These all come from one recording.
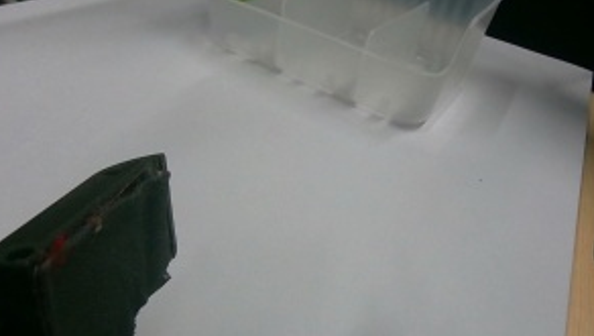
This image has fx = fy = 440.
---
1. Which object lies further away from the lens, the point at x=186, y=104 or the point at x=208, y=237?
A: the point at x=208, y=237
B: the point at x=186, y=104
B
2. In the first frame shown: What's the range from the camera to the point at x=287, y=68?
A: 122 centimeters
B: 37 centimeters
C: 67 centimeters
B
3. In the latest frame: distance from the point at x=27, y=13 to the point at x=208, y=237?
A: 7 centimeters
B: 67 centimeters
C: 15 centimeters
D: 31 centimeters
D
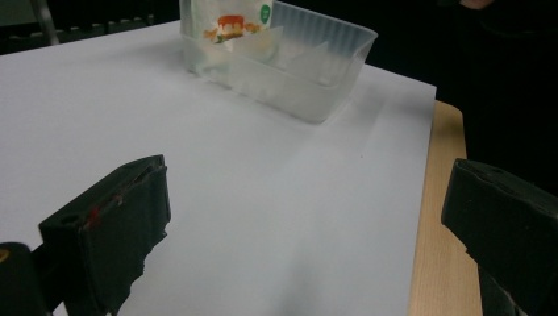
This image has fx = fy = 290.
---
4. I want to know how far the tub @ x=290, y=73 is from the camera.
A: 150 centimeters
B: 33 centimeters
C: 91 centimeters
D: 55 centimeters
B
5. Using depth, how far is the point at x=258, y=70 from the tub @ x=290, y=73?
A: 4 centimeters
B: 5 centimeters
A
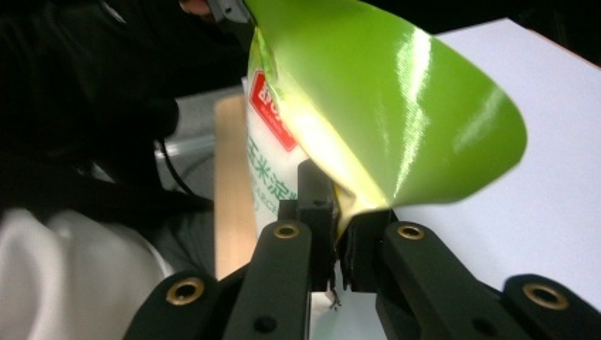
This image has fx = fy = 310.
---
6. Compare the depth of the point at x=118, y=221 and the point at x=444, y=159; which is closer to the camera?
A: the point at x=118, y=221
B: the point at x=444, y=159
B
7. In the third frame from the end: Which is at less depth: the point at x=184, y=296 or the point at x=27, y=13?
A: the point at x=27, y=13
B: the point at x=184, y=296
B
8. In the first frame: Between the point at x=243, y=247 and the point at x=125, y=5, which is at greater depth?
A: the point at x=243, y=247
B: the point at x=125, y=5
B
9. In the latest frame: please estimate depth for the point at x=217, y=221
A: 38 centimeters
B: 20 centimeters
A
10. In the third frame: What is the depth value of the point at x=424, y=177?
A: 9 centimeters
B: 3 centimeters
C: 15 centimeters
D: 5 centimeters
A
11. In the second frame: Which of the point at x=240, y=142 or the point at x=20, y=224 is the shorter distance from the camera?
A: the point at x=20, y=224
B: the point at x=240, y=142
A
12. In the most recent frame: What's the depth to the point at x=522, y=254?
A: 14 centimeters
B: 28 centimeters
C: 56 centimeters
B
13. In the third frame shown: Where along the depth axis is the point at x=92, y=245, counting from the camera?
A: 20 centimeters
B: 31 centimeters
B
